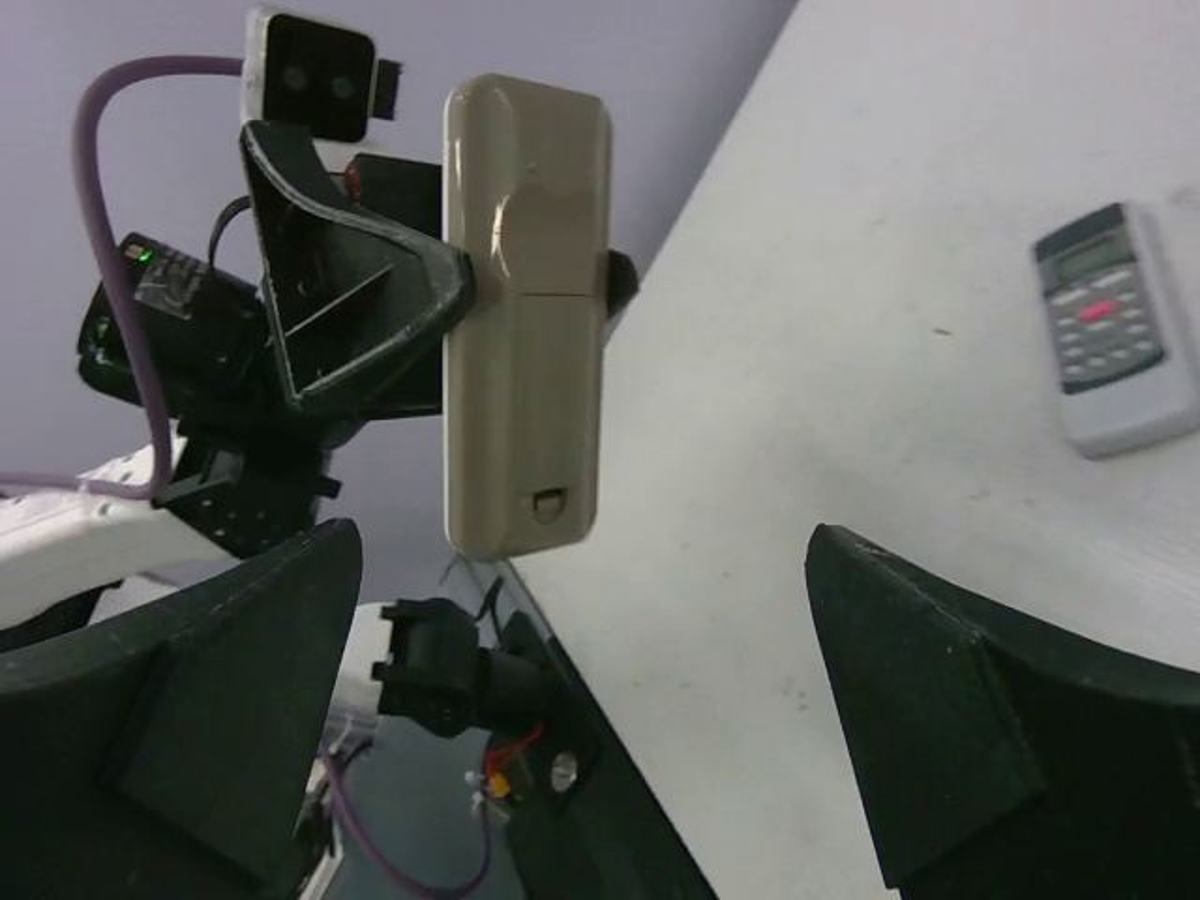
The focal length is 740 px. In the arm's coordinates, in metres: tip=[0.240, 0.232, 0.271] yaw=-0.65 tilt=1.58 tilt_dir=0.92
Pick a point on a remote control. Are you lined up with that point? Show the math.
Remote control: at (1114, 310)
Spot straight below the gripper: (1148, 789)
Offset right in the picture ≈ 0.082 m (as if seen from straight overhead; perspective puts the point's pixel left of the landing spot)
Offset up in the picture ≈ 0.192 m
Picture right, in the arm's axes = (cos(yaw), sin(yaw)) = (cos(-0.65), sin(-0.65)) = (0.796, -0.605)
Picture up, in the arm's axes = (-sin(yaw), cos(yaw)) = (0.605, 0.796)
Move = offset right × picture right + offset up × picture up = 0.082 × (0.796, -0.605) + 0.192 × (0.605, 0.796) = (0.181, 0.103) m
Target = tip + move = (0.240, 0.232) + (0.181, 0.103) = (0.421, 0.335) m
Length of the move = √(0.181² + 0.103²) = 0.208 m
Lined up (within 0.02 m)? 0.208 ≥ 0.02, so no
